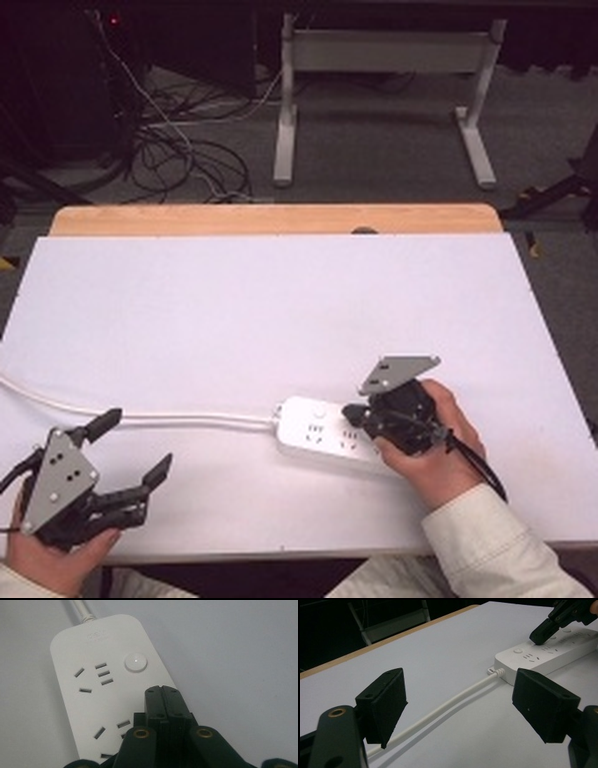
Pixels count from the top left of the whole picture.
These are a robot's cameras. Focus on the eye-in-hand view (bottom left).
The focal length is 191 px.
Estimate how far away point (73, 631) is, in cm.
13.6
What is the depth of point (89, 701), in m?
0.115
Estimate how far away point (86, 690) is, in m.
0.118
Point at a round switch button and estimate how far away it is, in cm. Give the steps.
Pixel: (135, 663)
Opposite edges: (124, 663), (147, 663)
Span in the image = 147 - 124 = 23 px
Actual span ≈ 1.5 cm
Distance = focal length × actual span / span in the image = 191 × 1.5 / 23 = 12.5 cm
